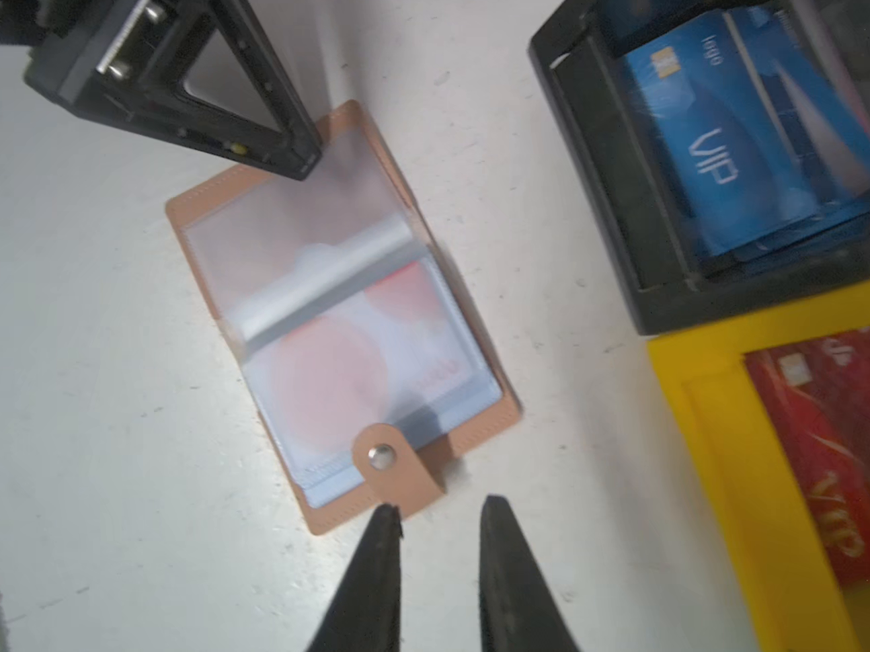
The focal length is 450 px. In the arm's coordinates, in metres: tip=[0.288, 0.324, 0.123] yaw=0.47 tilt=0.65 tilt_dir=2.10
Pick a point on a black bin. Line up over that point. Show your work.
Black bin: pixel (593, 167)
Spot straight below the gripper: (426, 444)
Error right in the picture ≈ 0.063 m
Error up in the picture ≈ 0.100 m
Picture right, in the arm's axes = (cos(yaw), sin(yaw)) = (cos(0.47), sin(0.47)) = (0.892, 0.453)
Picture up, in the arm's axes = (-sin(yaw), cos(yaw)) = (-0.453, 0.892)
Move = error right × picture right + error up × picture up = 0.063 × (0.892, 0.453) + 0.100 × (-0.453, 0.892) = (0.011, 0.118) m
Goal = tip + move = (0.288, 0.324) + (0.011, 0.118) = (0.299, 0.442) m
Length of the move = √(0.011² + 0.118²) = 0.119 m
Lined up already (within 0.02 m)? 0.119 ≥ 0.02, so no
